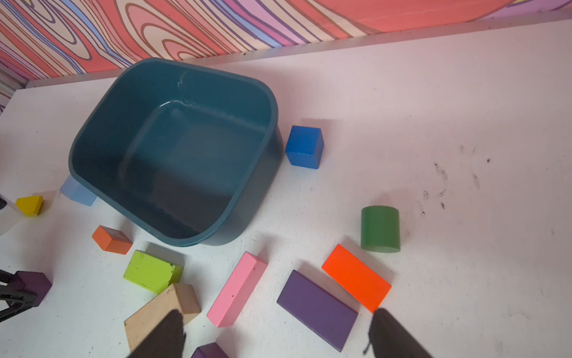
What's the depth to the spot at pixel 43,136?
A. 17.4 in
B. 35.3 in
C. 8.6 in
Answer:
A.
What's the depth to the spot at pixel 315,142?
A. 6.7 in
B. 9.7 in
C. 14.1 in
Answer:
B.
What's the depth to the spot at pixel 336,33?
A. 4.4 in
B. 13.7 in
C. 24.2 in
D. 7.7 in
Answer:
B.
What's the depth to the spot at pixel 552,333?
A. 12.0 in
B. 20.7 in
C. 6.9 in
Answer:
C.
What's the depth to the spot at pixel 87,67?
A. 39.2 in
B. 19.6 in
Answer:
B.
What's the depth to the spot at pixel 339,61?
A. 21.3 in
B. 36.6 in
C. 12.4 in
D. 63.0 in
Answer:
C.
